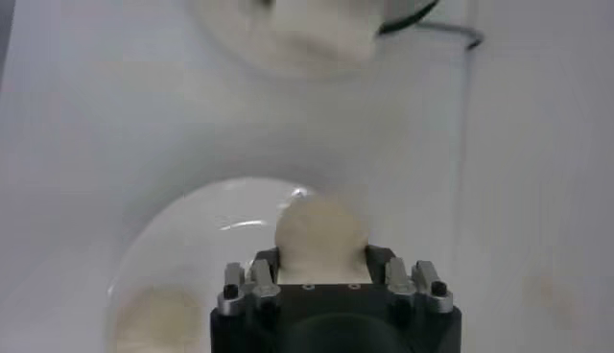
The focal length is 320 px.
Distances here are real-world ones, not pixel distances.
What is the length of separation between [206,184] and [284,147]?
0.108 metres

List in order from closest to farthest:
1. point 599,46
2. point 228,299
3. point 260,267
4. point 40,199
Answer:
point 228,299, point 260,267, point 40,199, point 599,46

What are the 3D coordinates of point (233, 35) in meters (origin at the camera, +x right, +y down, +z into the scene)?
(-0.096, -0.180, 0.395)

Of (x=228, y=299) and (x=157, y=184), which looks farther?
(x=157, y=184)

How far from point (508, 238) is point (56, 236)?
53.8cm

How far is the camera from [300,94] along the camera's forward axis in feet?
1.398

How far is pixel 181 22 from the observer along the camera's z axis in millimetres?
375

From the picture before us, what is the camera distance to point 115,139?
1.143ft

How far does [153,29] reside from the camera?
365 mm

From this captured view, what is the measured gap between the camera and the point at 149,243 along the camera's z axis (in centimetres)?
34.3

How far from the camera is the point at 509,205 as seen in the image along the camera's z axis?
42.8 cm

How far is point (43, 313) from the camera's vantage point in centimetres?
32.1

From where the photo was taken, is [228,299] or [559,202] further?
[559,202]

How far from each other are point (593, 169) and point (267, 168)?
1.215 ft

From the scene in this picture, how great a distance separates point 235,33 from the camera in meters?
0.395

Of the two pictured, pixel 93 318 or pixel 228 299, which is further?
pixel 93 318

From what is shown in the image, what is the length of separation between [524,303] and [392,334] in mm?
360

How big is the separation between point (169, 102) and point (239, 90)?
0.274 ft

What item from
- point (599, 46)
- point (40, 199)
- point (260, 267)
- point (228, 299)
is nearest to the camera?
point (228, 299)

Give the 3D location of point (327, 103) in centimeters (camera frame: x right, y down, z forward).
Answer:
(2.4, -10.6, 44.0)

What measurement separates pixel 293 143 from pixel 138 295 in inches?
9.89

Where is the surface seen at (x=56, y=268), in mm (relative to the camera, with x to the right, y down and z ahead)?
(-263, 91, 326)

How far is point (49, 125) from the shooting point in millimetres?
328
